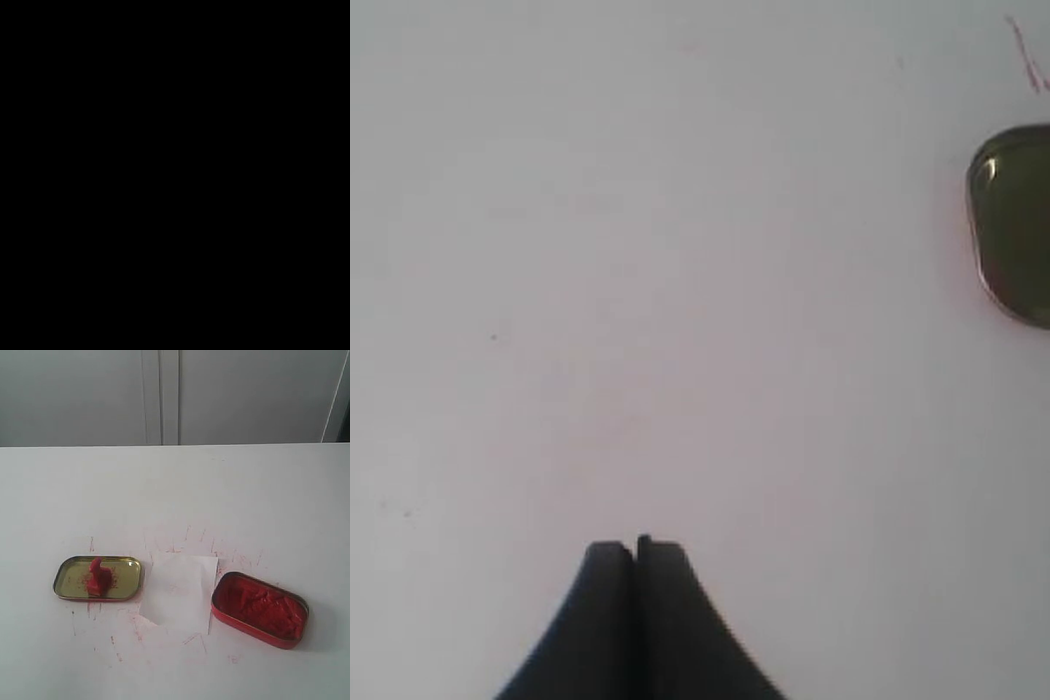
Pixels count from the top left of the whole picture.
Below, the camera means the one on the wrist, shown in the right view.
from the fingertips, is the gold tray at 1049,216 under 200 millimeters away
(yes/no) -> no
